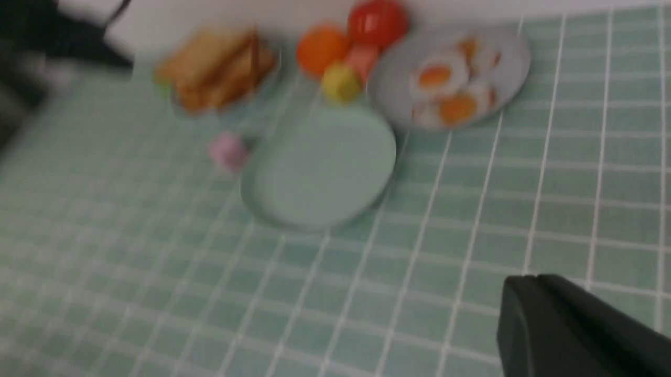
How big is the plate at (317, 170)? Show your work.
True span ≈ 17.9 cm
Edges: (257, 219), (382, 119)
Span in pixels = √((382 - 257)² + (219 - 119)²) = 160 px
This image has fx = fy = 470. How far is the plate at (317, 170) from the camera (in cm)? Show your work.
Depth = focal length · true span / span in pixels = 470 · 17.9 / 160 = 52.6 cm
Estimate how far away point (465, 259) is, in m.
0.425
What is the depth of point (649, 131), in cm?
43.7
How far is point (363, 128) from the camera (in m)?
0.543
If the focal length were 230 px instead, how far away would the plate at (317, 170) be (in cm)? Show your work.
Depth = focal length · true span / span in pixels = 230 · 17.9 / 160 = 25.7 cm
